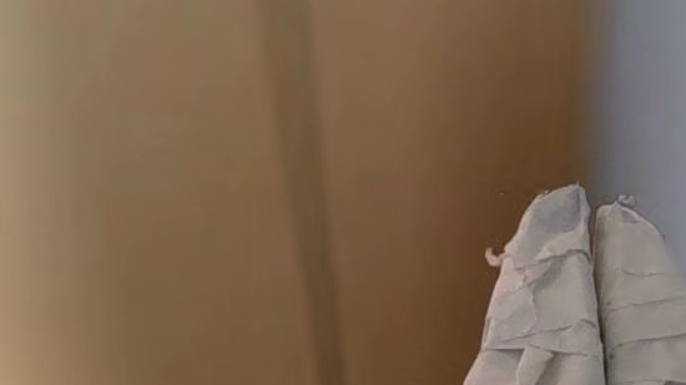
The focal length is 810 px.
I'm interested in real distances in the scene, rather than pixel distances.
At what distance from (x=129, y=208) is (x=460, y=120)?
211mm

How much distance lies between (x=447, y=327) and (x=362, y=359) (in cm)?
6.3

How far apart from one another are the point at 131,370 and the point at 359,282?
0.201 meters

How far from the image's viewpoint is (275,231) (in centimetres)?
46.2

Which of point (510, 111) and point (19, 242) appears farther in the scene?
point (19, 242)

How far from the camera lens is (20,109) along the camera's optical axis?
0.505m

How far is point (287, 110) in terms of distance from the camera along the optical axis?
42.0 cm

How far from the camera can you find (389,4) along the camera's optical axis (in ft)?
1.220

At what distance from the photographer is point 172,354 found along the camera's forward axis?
1.797ft

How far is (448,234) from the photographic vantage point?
1.373 ft

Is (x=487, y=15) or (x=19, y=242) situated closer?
(x=487, y=15)

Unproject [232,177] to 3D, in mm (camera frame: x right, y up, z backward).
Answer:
(-55, 7, -455)

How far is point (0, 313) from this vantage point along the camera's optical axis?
23.96 inches

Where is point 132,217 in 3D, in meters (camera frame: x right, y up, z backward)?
(-0.116, -0.015, -0.499)

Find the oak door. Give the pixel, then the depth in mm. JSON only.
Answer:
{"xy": [145, 168], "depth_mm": 478}

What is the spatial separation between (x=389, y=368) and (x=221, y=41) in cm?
20.4

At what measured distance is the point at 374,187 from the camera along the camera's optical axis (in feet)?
1.384
